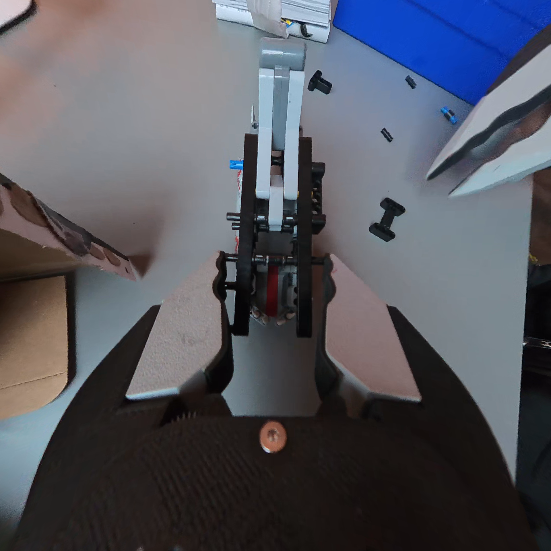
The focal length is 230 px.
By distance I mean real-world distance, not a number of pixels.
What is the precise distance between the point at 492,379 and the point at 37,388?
342 millimetres

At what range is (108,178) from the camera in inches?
7.37

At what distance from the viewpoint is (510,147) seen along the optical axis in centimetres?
16.2

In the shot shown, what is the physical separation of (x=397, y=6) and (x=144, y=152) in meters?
0.309

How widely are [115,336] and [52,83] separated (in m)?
0.227

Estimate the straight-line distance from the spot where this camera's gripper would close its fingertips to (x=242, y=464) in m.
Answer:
0.119

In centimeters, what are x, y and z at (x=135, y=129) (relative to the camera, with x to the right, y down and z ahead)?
(-12.3, -12.8, 20.3)

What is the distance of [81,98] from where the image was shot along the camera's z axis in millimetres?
201

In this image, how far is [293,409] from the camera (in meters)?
0.169

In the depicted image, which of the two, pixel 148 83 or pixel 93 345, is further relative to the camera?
pixel 148 83

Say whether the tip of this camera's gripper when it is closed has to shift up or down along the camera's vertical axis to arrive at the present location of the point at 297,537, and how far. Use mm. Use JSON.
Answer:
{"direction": "down", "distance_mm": 58}

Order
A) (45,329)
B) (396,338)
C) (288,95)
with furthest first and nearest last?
(45,329)
(288,95)
(396,338)

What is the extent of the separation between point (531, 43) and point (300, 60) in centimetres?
17.9

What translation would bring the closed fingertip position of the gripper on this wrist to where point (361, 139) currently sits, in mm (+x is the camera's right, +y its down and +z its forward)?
(92, -131, 96)

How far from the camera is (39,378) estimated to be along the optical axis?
0.143 meters

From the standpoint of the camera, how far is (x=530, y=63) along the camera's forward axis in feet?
0.529

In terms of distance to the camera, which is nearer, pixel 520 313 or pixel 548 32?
pixel 548 32

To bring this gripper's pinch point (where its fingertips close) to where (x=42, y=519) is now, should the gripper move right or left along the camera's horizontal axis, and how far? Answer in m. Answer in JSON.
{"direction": "left", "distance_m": 0.042}

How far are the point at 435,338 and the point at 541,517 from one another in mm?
183

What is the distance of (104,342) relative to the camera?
15.8 centimetres

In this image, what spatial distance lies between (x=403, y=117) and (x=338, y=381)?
32.1 centimetres

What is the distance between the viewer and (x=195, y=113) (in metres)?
0.218

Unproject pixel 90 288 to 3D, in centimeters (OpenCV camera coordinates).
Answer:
(-13.2, 0.9, 16.5)

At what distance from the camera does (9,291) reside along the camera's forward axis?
0.498 ft

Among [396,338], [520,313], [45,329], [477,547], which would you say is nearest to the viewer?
[477,547]

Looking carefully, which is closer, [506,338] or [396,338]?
[396,338]

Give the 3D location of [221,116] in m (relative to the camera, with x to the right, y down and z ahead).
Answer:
(-0.052, -0.153, 0.223)
